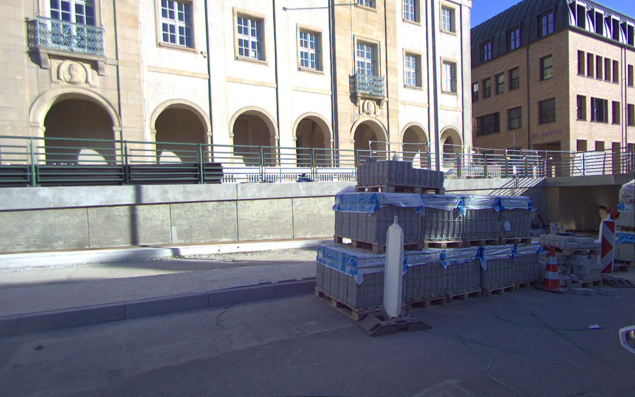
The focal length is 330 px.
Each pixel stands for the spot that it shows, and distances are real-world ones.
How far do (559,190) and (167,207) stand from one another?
20724mm

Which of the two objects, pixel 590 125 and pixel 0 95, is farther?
pixel 590 125

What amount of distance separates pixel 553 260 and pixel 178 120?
54.8ft

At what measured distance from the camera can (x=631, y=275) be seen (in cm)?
682

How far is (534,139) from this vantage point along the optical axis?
30.6 m

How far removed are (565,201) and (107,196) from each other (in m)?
22.8

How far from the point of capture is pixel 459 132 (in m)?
23.2

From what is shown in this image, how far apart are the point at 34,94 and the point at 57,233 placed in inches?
264

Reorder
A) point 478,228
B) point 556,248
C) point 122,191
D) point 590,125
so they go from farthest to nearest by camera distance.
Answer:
point 590,125
point 122,191
point 556,248
point 478,228

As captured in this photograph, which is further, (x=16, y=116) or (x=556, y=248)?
(x=16, y=116)

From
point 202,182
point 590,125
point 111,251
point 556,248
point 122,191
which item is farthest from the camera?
point 590,125

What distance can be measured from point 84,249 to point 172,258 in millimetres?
2076

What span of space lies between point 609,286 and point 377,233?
505 centimetres

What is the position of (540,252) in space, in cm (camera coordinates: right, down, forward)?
(427, 96, 631)

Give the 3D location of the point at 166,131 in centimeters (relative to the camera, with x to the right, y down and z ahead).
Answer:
(-783, -342, 1657)

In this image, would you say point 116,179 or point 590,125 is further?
point 590,125

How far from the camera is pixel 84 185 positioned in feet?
27.8

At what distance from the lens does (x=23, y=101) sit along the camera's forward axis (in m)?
11.6

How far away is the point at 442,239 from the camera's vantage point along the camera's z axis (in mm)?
4962

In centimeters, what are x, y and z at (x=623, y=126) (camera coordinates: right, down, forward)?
(3030, -712, 3253)

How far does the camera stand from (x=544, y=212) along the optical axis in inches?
761

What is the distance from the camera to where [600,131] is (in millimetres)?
30664

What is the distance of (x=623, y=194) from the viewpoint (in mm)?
8785
